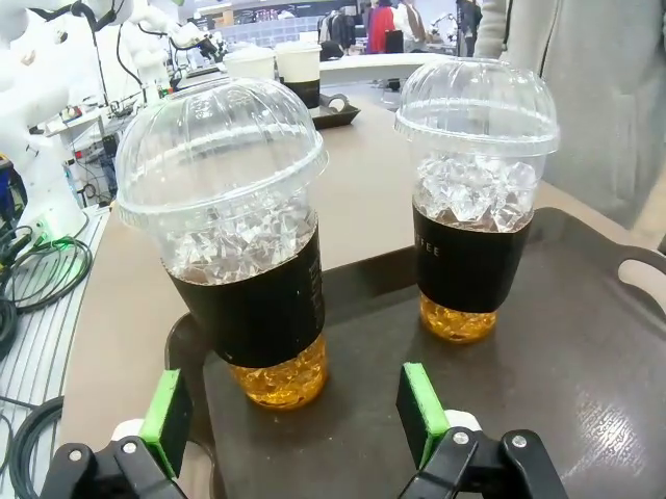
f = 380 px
What's the camera depth reading for the tray at 583,353? No need to be exact.
Around 23 cm.

What's the range from the camera to pixel 389,312? No need to be exact.
Around 29 cm.

What's the depth to pixel 498,386? No need to be exact.
Around 22 cm.

What distance is pixel 229,391 from the camera at? No need to be exact.
Around 23 cm.

I need the actual distance from the tray at 583,353 to pixel 229,391, not the on-screen one. No need to be exact.
Around 25 cm.

